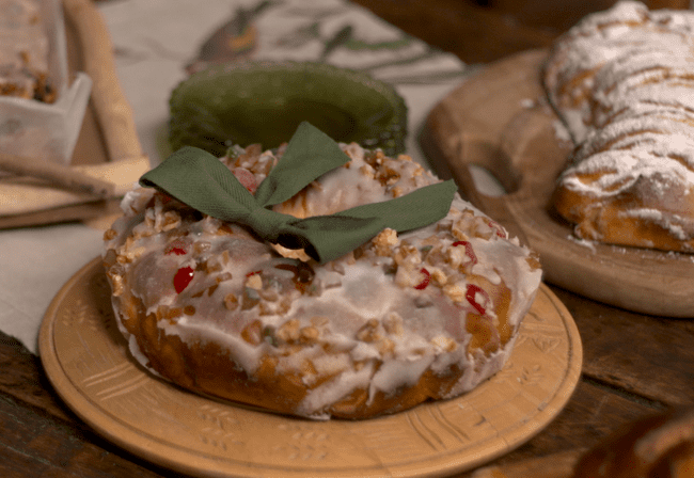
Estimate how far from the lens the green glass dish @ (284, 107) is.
0.838 metres
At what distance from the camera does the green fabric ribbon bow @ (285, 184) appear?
0.556 metres
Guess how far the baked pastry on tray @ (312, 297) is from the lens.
0.497 metres
